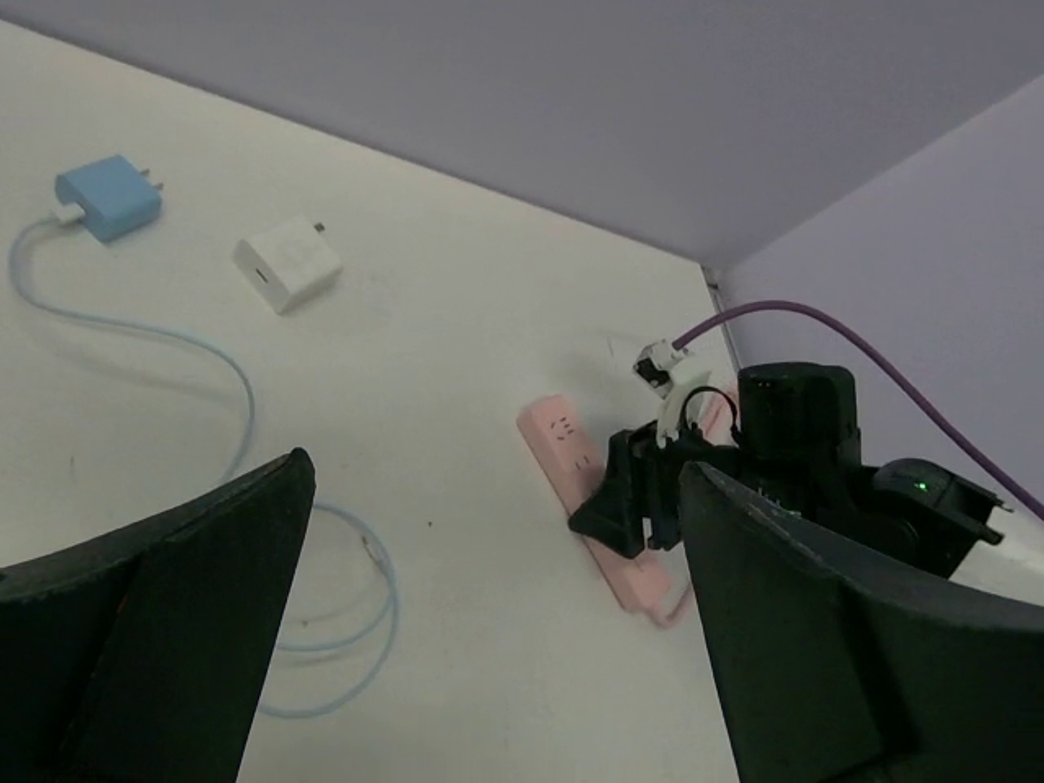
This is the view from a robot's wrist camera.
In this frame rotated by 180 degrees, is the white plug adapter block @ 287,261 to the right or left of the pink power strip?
right

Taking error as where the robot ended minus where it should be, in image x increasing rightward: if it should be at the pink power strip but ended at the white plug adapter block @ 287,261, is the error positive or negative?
negative

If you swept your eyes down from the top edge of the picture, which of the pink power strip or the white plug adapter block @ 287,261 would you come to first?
the white plug adapter block

